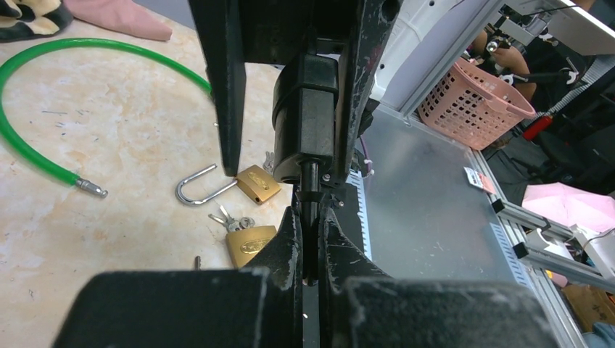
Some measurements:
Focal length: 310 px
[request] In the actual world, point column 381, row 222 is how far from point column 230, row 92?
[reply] ~444 mm
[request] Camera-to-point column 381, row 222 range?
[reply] ~538 mm
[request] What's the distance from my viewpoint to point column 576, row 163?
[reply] ~2975 mm
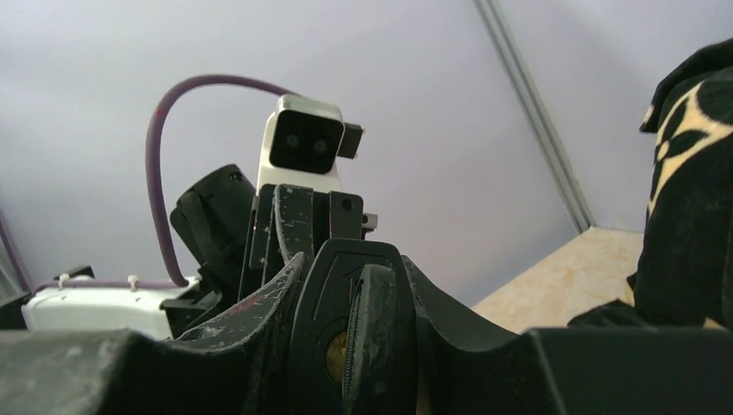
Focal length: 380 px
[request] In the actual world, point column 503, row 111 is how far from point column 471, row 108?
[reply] ~76 mm
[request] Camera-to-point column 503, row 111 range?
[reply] ~810 mm
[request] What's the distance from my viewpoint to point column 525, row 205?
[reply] ~833 mm
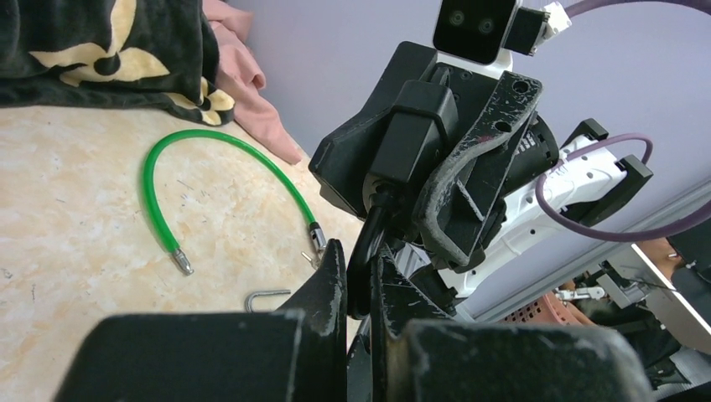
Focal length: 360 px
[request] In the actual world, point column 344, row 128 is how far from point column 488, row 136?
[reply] ~64 mm
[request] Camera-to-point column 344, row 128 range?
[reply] ~133 mm
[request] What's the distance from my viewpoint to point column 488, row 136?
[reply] ~154 mm
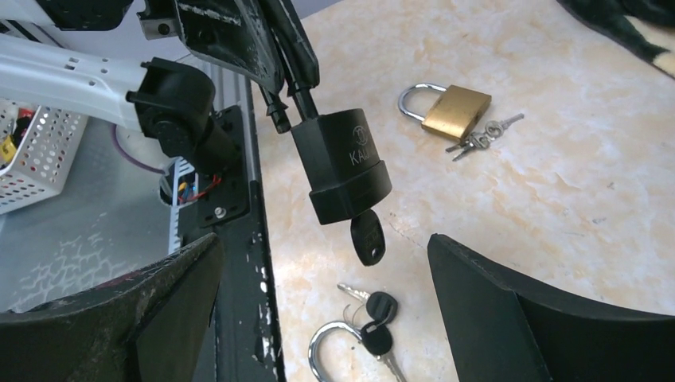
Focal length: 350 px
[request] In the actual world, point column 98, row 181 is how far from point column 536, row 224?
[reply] ~621 mm
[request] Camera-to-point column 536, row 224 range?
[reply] ~312 mm
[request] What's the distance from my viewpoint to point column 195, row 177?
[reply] ~485 mm
